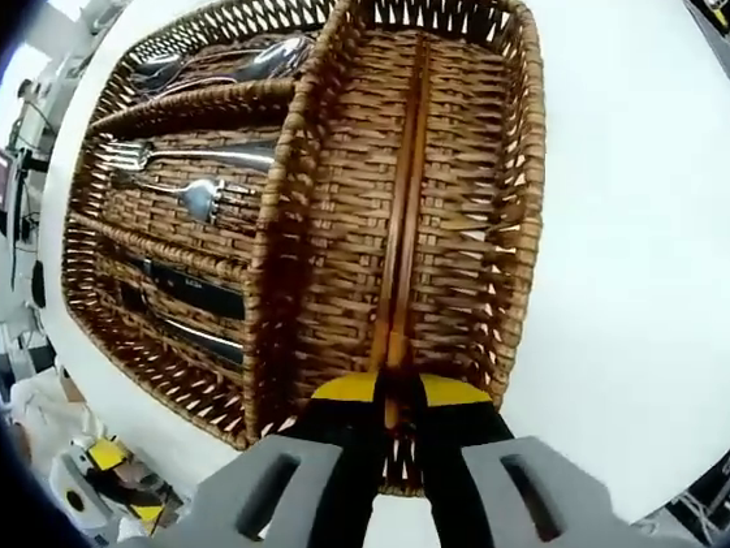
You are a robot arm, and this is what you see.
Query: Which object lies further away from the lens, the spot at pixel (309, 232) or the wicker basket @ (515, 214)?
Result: spot at pixel (309, 232)
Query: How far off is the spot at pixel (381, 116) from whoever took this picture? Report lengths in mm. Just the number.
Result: 125
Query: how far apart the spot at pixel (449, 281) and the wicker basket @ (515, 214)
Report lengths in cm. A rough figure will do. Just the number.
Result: 5
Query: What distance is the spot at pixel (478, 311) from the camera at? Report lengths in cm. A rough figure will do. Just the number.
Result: 12
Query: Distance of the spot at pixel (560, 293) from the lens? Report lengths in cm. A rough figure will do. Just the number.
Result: 12
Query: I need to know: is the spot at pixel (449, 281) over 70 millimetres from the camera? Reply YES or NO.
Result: YES
